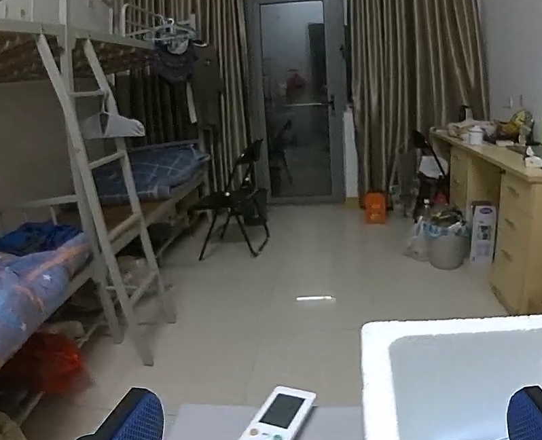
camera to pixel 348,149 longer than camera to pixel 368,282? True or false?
true
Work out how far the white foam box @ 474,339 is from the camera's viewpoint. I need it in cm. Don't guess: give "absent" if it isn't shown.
I'd estimate 26 centimeters.
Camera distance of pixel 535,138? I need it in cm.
Somewhere near 241 centimeters.
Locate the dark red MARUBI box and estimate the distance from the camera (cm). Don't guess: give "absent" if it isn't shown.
absent
